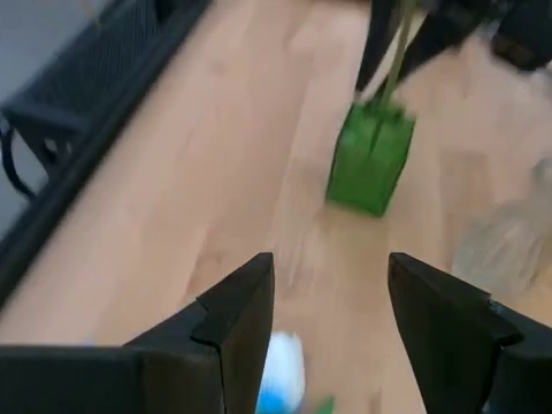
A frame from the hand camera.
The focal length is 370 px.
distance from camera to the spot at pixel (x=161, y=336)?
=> Close to 6.3cm.
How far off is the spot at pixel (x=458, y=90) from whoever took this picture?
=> 41.4cm or so.
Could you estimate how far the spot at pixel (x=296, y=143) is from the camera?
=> 35.7cm.
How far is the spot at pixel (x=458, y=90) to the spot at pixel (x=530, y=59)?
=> About 19.5cm apart.
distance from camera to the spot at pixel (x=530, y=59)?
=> 22.9cm from the camera.
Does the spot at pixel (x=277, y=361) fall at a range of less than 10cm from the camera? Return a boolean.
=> false
